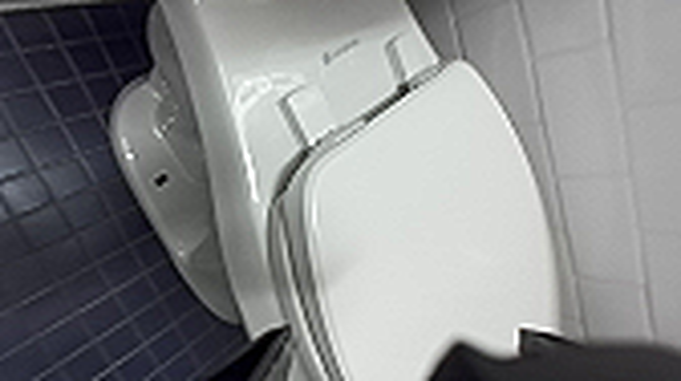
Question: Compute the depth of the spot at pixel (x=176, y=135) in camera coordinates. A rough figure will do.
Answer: 58 centimetres

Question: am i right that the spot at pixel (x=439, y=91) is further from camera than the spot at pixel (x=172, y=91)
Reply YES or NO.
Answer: NO

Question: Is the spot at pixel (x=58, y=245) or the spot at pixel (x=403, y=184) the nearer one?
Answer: The spot at pixel (x=403, y=184)

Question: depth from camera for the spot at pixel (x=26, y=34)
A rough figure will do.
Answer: 50 centimetres

